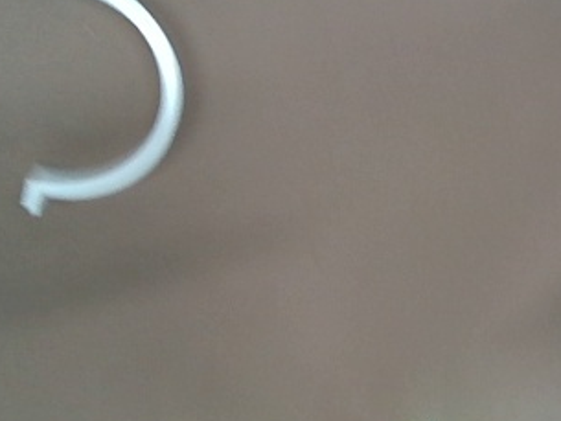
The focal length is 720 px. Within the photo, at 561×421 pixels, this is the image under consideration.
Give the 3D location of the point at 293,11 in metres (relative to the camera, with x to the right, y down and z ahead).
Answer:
(0.010, -0.146, 0.525)

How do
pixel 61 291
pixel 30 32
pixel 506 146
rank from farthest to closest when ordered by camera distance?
pixel 61 291
pixel 506 146
pixel 30 32

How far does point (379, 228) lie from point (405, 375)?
0.154 metres

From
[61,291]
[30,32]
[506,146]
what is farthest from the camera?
[61,291]

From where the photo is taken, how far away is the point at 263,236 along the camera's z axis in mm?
598

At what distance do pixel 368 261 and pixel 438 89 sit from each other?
0.160 m

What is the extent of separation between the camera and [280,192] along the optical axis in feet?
1.909

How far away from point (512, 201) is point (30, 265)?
0.394m

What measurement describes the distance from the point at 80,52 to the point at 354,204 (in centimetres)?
23.5

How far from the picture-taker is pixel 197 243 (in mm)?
599

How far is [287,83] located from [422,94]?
10.5 cm

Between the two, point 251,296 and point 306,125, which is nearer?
point 306,125

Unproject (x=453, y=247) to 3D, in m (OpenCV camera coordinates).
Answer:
(0.149, 0.032, 0.604)

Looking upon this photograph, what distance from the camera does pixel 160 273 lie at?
1.999ft

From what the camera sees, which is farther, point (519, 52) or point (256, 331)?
point (256, 331)

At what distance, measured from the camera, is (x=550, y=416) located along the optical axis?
2.233 ft

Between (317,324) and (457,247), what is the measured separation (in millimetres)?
140

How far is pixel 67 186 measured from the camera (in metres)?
0.565

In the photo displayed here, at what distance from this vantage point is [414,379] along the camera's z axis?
25.90 inches

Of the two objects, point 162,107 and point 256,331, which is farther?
point 256,331

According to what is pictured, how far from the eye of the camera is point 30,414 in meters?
0.663

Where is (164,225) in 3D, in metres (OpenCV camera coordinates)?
(-0.089, 0.011, 0.593)

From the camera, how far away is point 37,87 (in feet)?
1.797
